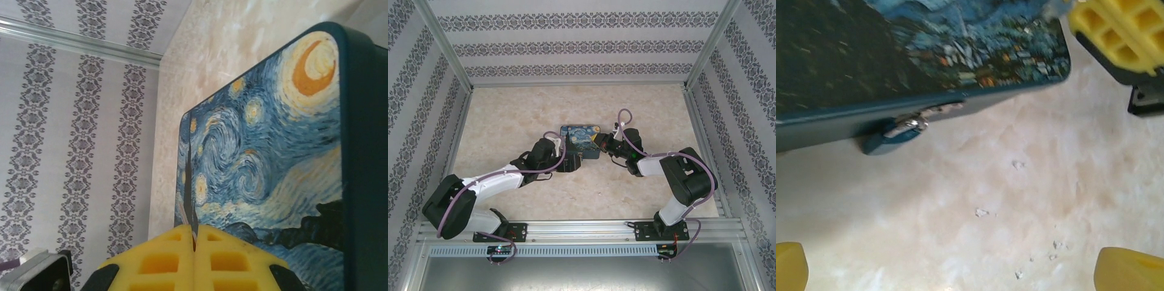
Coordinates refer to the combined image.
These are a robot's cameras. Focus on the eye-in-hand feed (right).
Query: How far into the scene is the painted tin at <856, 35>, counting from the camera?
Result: 104 mm
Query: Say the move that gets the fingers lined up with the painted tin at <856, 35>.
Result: 31 mm left / 58 mm up
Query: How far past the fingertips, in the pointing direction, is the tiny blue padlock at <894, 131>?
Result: 67 mm
